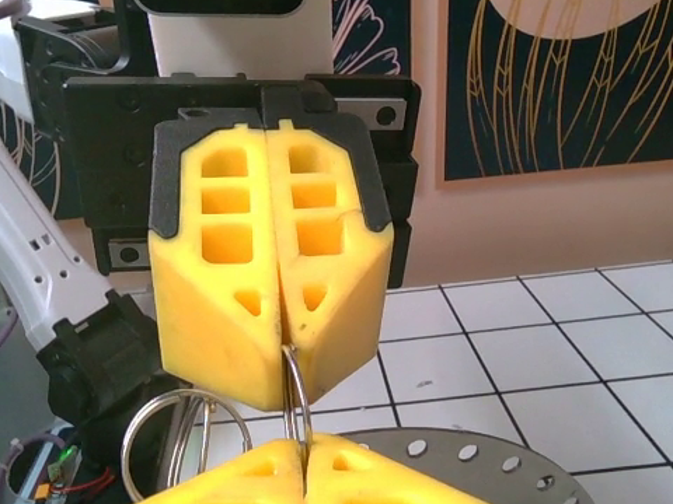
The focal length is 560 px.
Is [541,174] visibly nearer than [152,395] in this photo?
No

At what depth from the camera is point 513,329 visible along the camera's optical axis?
62.4cm

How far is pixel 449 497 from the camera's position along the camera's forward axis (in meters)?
0.07

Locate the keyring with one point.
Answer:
(299, 399)

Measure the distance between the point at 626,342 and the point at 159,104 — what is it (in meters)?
0.58

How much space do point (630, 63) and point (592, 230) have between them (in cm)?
21.7

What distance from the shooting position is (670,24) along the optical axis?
68.5 centimetres

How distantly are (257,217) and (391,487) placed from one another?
0.06 meters

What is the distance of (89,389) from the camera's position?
0.39 meters

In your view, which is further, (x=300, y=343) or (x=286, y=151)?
(x=286, y=151)

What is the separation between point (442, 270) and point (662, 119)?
0.33 metres

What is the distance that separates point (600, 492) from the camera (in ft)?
1.42

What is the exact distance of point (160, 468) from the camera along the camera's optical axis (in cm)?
45.7

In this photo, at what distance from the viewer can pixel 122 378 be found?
16.02 inches

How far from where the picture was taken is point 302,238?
4.57 inches

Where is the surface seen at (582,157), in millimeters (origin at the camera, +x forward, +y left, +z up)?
(746, -318, 122)

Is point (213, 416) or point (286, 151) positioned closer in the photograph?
point (286, 151)

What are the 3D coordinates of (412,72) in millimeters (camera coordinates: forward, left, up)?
(677, -91, 216)
